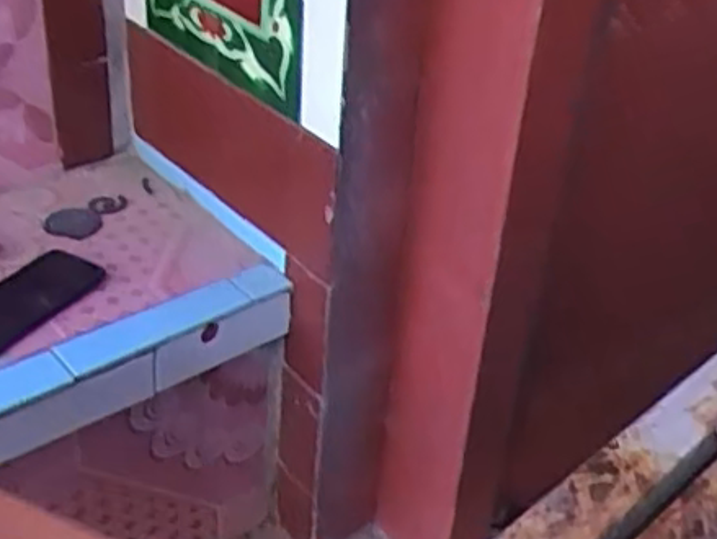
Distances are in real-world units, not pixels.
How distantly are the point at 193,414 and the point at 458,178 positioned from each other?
36.8 centimetres

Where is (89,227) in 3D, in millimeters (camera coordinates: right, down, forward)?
(-299, -46, 1038)

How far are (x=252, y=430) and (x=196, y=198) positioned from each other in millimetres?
270

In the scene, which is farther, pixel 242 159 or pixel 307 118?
pixel 242 159

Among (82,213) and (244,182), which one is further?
(244,182)

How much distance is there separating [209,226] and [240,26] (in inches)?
9.58

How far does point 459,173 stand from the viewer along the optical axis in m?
0.95

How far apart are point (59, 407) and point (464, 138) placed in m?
0.47

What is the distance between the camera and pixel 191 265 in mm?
1006

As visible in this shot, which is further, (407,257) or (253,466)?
(253,466)

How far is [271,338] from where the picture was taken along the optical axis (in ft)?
3.32

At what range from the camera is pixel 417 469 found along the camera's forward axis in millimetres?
1138

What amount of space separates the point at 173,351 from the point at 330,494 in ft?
1.22

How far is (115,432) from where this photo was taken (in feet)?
3.02

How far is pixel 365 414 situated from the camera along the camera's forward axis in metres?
1.12

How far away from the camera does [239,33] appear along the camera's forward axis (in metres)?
0.89

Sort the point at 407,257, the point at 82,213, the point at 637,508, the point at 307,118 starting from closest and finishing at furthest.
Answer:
1. the point at 637,508
2. the point at 307,118
3. the point at 407,257
4. the point at 82,213

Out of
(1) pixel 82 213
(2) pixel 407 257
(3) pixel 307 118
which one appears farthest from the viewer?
(1) pixel 82 213

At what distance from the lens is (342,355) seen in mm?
1080

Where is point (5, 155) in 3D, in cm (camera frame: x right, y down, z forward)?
(-40.0, -12.9, 105.7)

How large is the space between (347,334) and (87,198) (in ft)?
1.11

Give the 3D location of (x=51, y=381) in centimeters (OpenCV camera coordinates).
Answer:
(-27.8, 10.1, 85.0)

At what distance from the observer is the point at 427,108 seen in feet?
3.00
